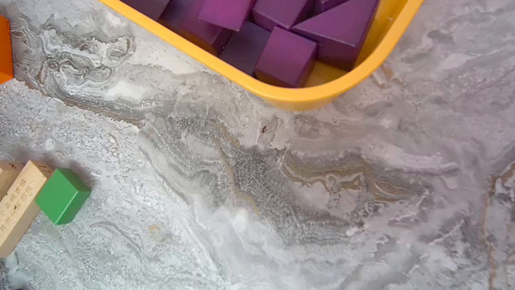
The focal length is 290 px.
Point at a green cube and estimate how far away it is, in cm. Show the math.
Location: (62, 197)
Edges: (44, 183), (79, 209)
Apparent span = √((79 - 44)² + (209 - 183)²) = 44 px
Physical span ≈ 3.3 cm
Depth = focal length · physical span / apparent span = 290 · 3.3 / 44 = 21.8 cm
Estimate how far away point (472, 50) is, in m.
0.18
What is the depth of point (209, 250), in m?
0.20
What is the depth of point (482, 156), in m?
0.17
